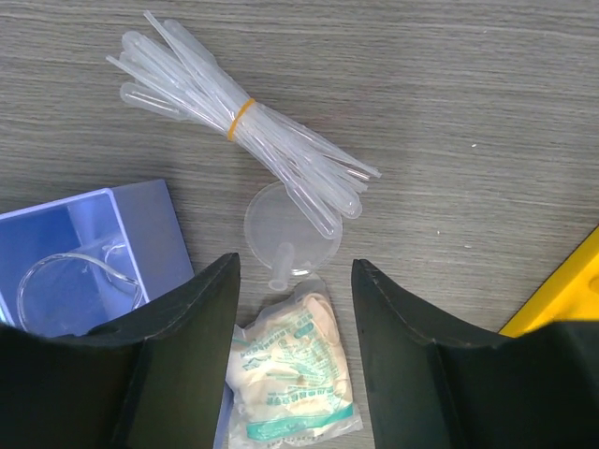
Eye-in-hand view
Which one is farther, camera-wise: the spot at (x=184, y=96) or the spot at (x=351, y=381)?
The spot at (x=351, y=381) sits farther back.

Let me know the depth of the spot at (x=316, y=419). I need it in centimeters.
The depth is 24.3cm.

Between the spot at (x=452, y=146) and the spot at (x=203, y=340), which is further from where the shot was taken?
The spot at (x=452, y=146), I'd say.

Which is closer to where the photo was taken from, the spot at (x=426, y=388) or the spot at (x=258, y=226)?
The spot at (x=426, y=388) is closest.

Give the 3D distance separating the spot at (x=184, y=96) and the spot at (x=258, y=226). I need it in centimeters.
The distance is about 9.0cm.

